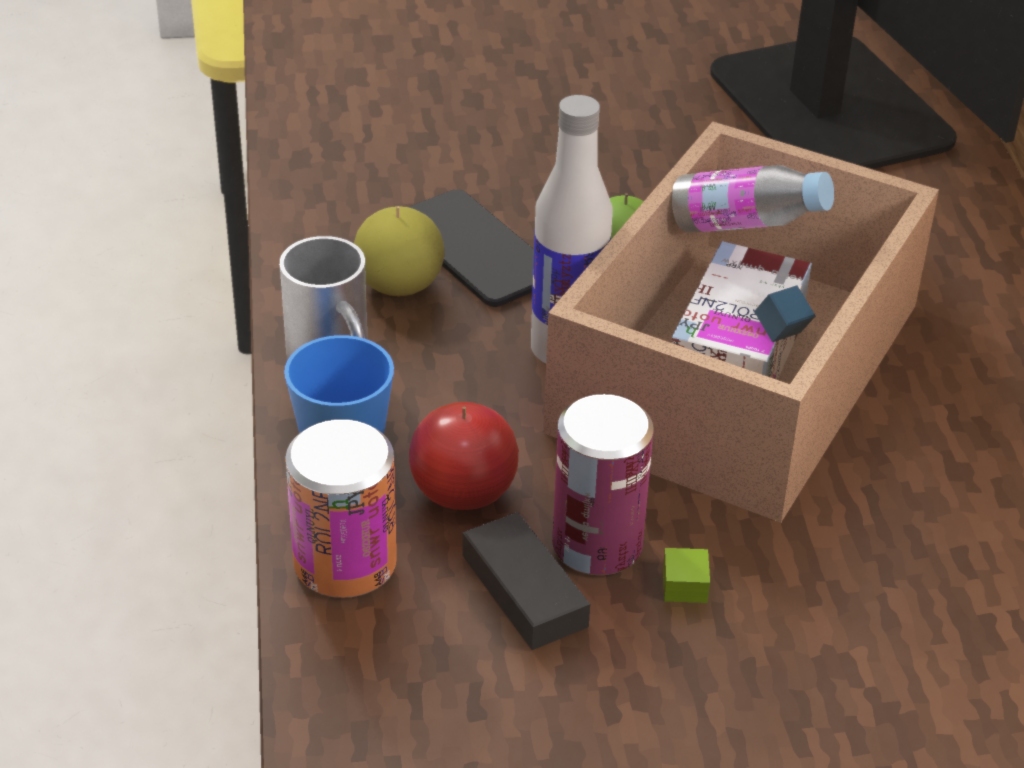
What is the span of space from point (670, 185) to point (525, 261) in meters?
0.165

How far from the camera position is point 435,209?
1.693 meters

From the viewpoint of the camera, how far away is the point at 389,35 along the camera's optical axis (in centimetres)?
193.7

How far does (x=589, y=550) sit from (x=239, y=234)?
1.232 m

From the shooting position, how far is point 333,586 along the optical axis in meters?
1.334

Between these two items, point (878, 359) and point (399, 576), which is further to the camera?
point (878, 359)

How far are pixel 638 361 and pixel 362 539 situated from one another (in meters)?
0.245

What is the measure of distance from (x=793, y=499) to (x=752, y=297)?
0.177 m

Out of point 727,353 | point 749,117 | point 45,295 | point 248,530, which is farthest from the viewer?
point 45,295

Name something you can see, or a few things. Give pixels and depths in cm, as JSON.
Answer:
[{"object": "monitor", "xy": [870, 91], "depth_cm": 185.6}, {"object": "can", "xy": [342, 508], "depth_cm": 128.4}]

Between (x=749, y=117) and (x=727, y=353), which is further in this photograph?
(x=749, y=117)

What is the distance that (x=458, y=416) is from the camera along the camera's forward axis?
4.537 ft

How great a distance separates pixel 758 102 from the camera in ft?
6.026

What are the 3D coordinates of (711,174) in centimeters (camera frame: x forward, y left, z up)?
(151.8, -16.0, 16.8)

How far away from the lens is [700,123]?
182.5 centimetres

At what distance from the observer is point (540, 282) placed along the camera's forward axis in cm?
150.2

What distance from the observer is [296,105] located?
6.016 feet

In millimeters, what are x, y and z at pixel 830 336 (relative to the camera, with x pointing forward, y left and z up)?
(1391, -233, 35)
